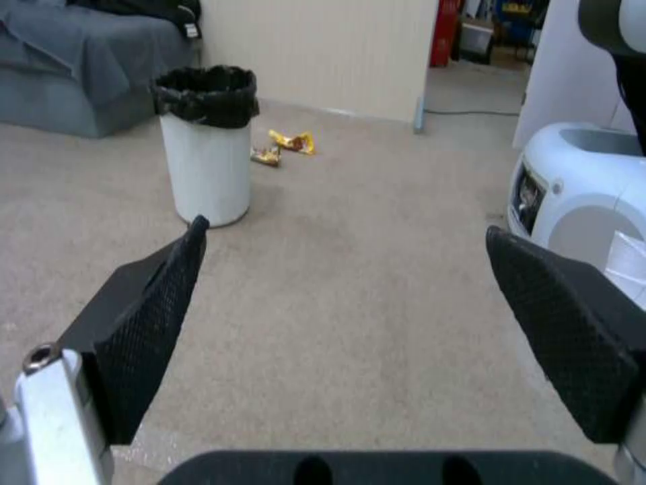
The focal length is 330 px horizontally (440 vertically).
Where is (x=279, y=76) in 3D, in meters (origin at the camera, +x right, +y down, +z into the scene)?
(-0.241, -0.676, 1.779)

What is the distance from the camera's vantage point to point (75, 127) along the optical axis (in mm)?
1214

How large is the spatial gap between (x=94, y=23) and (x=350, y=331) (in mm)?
1260

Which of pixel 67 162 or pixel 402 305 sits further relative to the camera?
pixel 67 162

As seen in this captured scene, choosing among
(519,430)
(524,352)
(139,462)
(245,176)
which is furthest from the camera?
(245,176)

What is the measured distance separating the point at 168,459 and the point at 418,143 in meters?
1.365

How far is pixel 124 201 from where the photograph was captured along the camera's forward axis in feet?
2.989

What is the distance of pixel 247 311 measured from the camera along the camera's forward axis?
24.90 inches

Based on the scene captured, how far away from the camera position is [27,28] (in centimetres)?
108.2

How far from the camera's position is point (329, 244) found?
2.715ft

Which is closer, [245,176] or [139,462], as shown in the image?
[139,462]

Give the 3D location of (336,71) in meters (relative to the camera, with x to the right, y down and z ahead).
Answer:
(0.061, -0.671, 1.718)

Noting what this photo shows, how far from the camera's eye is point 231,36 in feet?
5.732

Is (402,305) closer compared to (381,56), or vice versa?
(402,305)

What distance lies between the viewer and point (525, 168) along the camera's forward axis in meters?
0.868

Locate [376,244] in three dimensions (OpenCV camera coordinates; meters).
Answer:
(0.133, 0.002, 0.846)

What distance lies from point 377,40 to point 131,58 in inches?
43.06

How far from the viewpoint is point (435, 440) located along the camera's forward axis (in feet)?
1.559

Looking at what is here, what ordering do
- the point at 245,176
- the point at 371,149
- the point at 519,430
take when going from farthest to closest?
the point at 371,149 → the point at 245,176 → the point at 519,430

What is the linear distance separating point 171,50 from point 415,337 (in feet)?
4.787

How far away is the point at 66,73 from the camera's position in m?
1.131

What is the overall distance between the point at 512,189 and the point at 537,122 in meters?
0.815

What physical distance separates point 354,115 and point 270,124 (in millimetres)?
495
